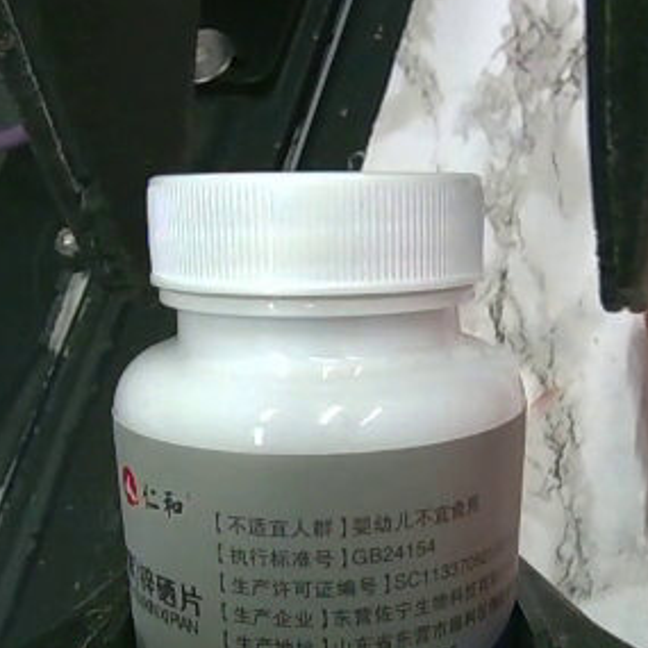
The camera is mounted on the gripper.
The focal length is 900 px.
The longest measurement of the cap is around 3.6cm.
For the cap, the width is 1.2cm.
The cap at x=305, y=233 and the pill bottle at x=321, y=442 sit about 2.0cm from each other.
